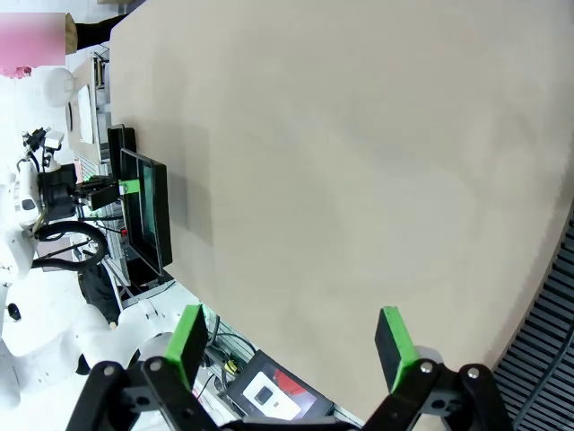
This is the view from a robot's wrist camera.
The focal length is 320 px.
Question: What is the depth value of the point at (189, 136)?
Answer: 47.1 cm.

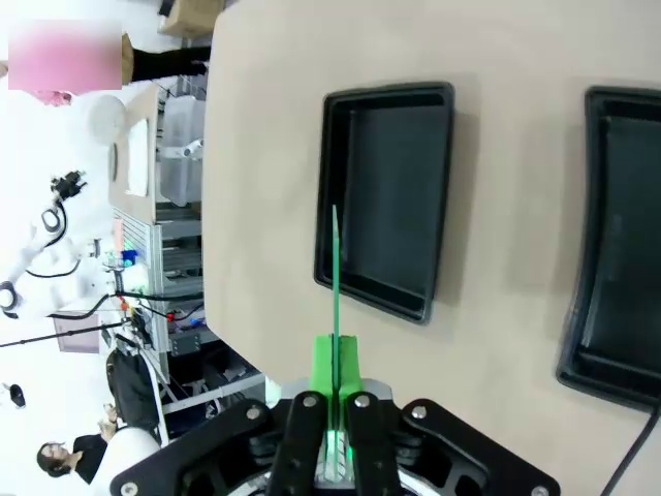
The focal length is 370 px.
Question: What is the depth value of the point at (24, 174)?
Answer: 197.8 cm.

